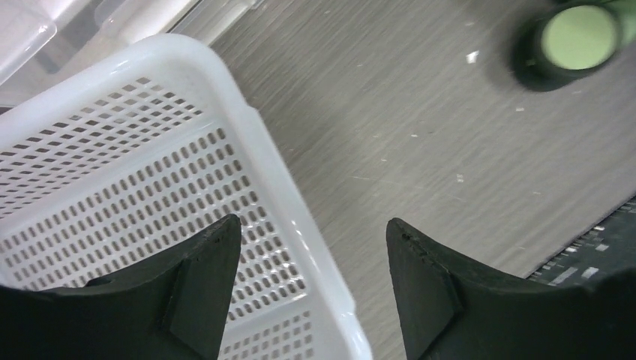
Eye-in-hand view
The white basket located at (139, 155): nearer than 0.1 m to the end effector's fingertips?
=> no
